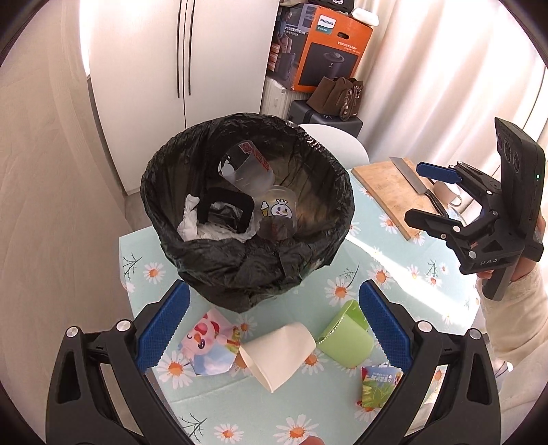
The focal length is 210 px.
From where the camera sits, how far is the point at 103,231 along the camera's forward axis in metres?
0.627

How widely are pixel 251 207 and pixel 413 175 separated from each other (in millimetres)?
617

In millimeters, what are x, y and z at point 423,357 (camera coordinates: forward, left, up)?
(48, -52, -47)

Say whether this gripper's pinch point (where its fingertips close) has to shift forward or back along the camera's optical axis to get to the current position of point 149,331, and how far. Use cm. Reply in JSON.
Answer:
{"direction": "back", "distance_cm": 6.5}

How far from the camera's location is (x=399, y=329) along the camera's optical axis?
0.219ft

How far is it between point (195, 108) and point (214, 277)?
47.40 inches

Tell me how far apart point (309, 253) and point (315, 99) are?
1062 millimetres

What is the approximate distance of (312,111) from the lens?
999 millimetres

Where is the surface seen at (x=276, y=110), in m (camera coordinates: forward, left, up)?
(1.163, -0.018, 0.686)

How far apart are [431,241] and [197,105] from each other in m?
1.265

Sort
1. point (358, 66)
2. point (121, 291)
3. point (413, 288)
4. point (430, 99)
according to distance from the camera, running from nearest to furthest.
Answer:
point (413, 288)
point (121, 291)
point (430, 99)
point (358, 66)

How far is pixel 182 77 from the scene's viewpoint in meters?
0.834

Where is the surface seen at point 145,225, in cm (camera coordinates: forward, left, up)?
(115.0, 80.5, -1.4)

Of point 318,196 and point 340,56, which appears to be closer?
point 318,196

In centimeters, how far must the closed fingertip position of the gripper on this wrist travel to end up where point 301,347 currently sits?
17.9

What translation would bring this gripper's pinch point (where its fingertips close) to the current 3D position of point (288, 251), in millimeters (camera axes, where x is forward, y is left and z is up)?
(32, -12, 12)

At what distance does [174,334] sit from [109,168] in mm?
1127

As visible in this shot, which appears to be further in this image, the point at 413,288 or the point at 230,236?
the point at 413,288

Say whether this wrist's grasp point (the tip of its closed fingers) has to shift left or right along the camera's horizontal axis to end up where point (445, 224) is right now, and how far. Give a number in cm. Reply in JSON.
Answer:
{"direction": "right", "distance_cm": 14.0}

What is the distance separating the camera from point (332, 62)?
2.877 feet

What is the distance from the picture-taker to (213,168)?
0.336 meters

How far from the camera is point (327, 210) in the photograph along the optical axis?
0.280 m

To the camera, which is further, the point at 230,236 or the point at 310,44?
the point at 310,44

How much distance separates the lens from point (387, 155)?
3.483 ft

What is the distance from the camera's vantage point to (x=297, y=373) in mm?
260

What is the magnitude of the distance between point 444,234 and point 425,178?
67.7cm

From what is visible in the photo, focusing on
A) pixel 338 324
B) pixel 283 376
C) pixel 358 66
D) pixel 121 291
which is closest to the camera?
pixel 283 376
